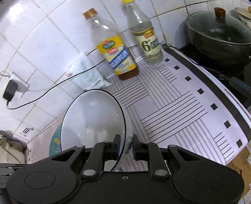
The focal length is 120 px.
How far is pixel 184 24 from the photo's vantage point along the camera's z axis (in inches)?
15.80

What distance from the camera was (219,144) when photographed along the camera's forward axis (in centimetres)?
19.6

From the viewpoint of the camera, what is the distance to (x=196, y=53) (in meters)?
0.368

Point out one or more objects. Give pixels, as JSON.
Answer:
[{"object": "black cable", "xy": [56, 84]}]

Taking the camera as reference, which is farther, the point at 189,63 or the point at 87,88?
the point at 87,88

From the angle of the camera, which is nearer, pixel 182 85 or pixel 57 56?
pixel 182 85

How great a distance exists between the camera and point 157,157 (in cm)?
7.1

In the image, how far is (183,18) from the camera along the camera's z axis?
37.9cm

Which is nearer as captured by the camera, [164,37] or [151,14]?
[151,14]

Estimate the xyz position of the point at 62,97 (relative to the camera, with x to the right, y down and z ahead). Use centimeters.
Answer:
(-26.7, -2.5, 46.7)

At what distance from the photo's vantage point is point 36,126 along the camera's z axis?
1.672 ft

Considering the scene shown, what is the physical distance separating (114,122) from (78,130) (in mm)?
59

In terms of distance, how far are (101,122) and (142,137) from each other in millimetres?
157

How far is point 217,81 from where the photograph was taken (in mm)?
271

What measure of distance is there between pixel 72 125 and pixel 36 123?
0.515 meters

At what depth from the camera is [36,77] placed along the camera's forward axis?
35.9 cm

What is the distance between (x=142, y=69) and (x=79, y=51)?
234 mm

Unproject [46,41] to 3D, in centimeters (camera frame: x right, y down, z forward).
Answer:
(-25.4, -20.0, 29.4)
